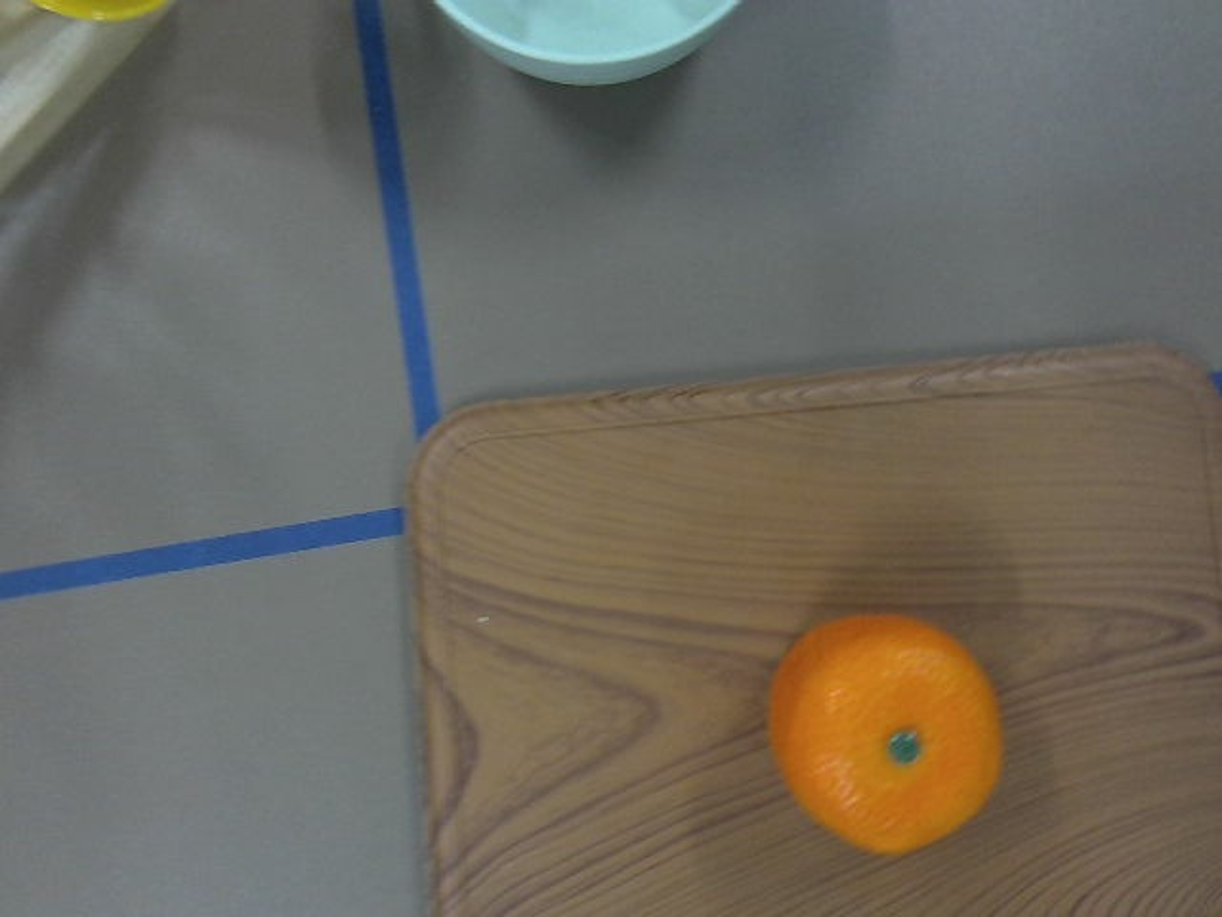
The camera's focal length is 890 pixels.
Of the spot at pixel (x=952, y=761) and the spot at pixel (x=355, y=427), the spot at pixel (x=952, y=761) is higher.
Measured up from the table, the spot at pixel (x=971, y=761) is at 6 centimetres.
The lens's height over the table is 33 centimetres.
